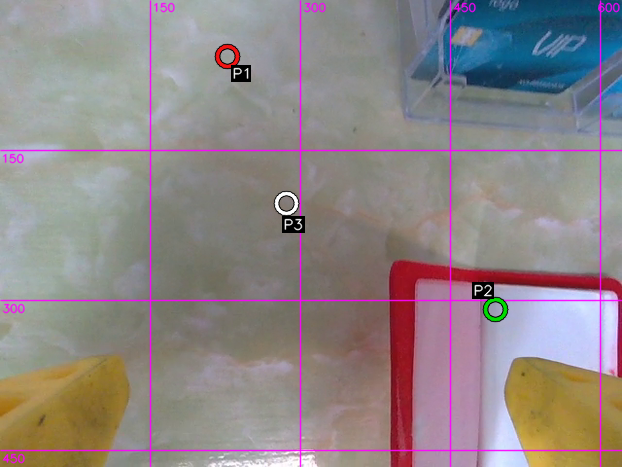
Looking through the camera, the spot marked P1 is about 6 in away.
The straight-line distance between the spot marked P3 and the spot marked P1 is 3 in.
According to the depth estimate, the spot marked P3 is 6 in from the camera.
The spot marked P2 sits 7 in from the camera.
